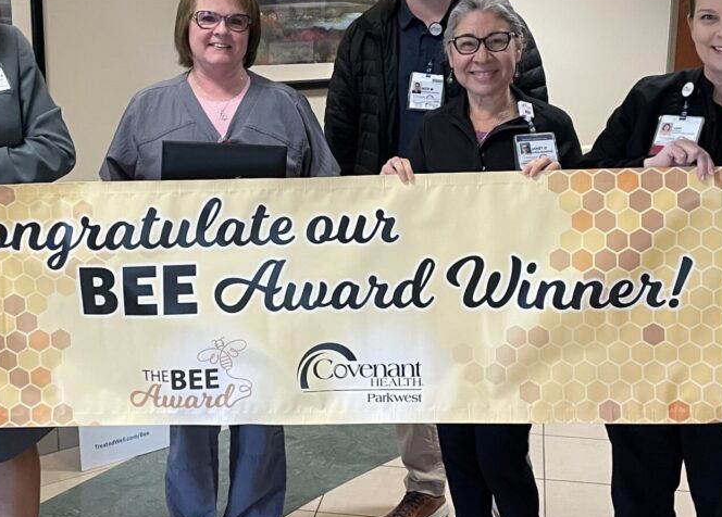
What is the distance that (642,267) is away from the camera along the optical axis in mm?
1953

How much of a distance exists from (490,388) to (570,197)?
16.4 inches

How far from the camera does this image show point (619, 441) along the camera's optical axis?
6.90ft

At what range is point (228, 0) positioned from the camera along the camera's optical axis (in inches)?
86.9

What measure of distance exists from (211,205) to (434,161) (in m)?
0.52

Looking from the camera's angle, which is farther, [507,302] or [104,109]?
[104,109]

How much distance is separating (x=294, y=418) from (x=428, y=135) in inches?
27.6

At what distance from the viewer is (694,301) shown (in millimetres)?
1936

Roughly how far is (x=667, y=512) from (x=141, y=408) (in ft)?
3.72

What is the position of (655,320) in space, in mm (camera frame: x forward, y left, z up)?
(1966, -579, -124)

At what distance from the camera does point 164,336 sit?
2026mm

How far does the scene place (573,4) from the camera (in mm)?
4856

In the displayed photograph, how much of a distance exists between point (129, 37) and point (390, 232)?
179 centimetres

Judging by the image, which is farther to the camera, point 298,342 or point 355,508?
point 355,508

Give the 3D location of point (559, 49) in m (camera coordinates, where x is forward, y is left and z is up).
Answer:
(4.84, -0.96, 1.01)

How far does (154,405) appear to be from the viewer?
2050 millimetres

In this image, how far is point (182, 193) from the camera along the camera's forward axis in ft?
6.55

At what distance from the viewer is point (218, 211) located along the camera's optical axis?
2.00 meters

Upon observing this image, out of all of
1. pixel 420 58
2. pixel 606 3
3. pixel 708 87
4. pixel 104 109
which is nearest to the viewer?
pixel 708 87

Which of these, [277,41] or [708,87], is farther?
[277,41]

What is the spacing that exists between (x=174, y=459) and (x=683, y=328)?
1.28 metres

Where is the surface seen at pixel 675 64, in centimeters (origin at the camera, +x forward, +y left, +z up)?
(558, -175, 108)

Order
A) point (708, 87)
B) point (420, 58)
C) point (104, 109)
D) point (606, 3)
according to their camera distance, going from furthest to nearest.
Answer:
point (606, 3) → point (104, 109) → point (420, 58) → point (708, 87)
